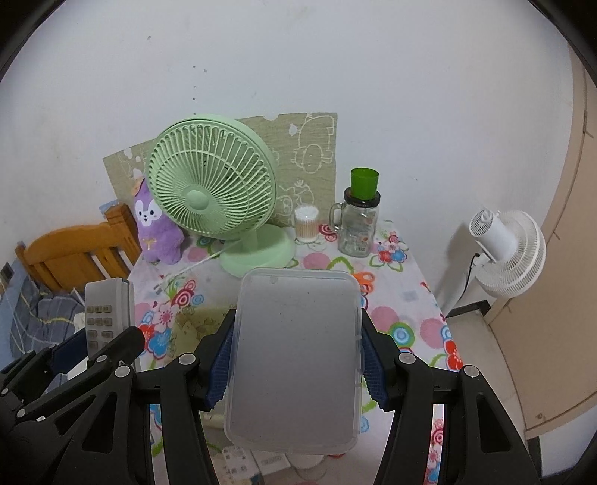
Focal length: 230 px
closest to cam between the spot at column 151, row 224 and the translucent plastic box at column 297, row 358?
translucent plastic box at column 297, row 358

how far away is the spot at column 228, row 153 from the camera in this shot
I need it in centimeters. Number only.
25.4

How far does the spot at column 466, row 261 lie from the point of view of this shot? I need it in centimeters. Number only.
77.0

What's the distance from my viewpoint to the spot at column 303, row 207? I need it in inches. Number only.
20.4

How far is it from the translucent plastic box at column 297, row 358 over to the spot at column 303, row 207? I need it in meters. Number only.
0.456

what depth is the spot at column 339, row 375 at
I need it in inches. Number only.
3.3

